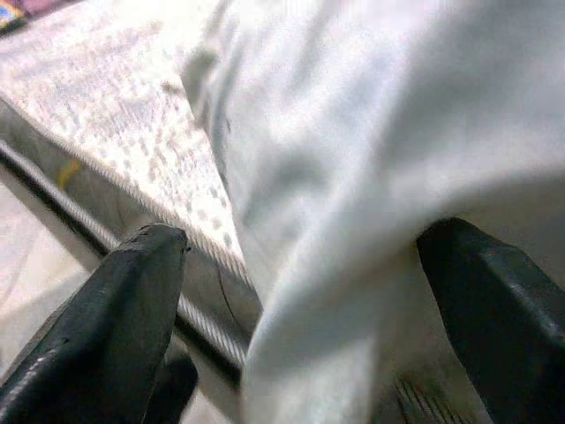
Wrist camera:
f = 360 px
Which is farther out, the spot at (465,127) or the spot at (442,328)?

The spot at (442,328).

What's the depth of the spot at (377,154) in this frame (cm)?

About 7.9 centimetres.

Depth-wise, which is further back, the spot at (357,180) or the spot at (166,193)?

The spot at (166,193).

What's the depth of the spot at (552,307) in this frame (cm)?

About 6.0 centimetres.

